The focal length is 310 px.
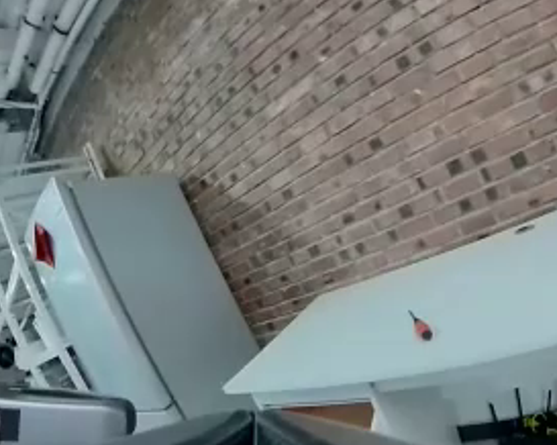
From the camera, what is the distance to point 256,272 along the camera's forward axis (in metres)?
1.317

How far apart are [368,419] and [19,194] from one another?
1811 millimetres

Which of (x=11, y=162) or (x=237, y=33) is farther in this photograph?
(x=11, y=162)

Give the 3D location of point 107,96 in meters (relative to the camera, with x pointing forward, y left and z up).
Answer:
(1.605, 0.982, 0.756)

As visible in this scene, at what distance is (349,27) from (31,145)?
234.1cm

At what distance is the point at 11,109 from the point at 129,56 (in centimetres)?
105.2

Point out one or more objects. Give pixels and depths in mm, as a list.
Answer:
- screwdriver (419,327): 512 mm

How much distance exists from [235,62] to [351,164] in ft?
2.054

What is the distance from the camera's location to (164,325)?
98.4 cm

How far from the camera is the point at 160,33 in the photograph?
134.1cm

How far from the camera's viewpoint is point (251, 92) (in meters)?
1.170

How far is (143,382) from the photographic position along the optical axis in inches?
33.30

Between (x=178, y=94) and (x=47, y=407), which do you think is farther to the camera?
(x=178, y=94)

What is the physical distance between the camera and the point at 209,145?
1.315 metres

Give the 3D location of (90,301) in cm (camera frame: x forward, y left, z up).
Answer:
(89.2, 62.2, -25.1)

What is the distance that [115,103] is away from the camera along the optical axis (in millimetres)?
1575

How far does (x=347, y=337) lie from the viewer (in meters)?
0.671
